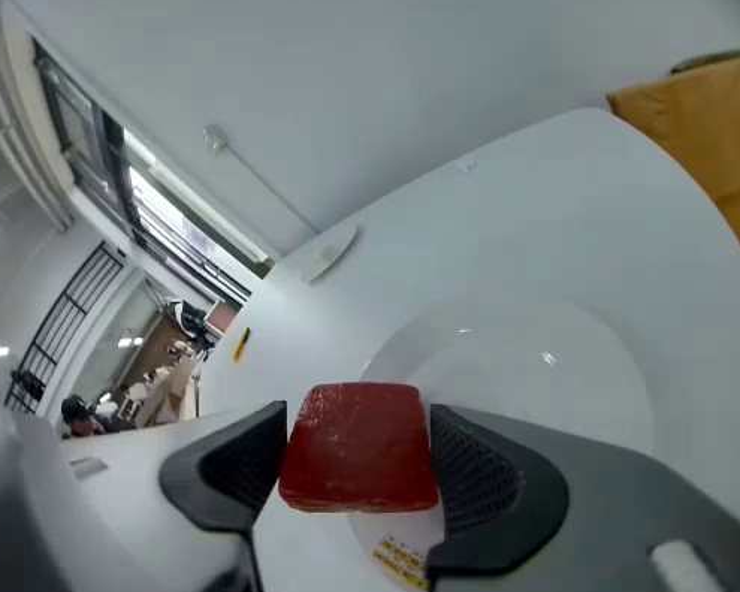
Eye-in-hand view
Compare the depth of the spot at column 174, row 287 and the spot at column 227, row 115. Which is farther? Of the two, the spot at column 174, row 287 and the spot at column 227, row 115, the farther is the spot at column 174, row 287.
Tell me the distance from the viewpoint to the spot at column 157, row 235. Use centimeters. In camera coordinates, the spot at column 157, row 235 has a depth of 205.7 centimetres.
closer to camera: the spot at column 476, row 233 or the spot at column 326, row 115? Looking at the spot at column 476, row 233 and the spot at column 326, row 115, what sits nearer the lens is the spot at column 476, row 233.
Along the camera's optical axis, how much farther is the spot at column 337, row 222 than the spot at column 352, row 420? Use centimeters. In this image, the spot at column 337, row 222 is behind the spot at column 352, row 420 by roughly 65.0 centimetres.
